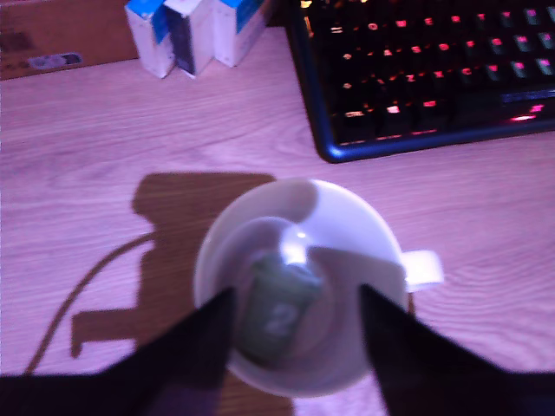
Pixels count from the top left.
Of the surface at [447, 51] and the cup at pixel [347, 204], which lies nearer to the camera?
the cup at pixel [347, 204]
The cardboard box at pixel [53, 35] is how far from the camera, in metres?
0.228 m
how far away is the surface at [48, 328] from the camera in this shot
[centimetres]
20.3 cm
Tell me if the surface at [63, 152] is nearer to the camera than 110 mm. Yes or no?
no
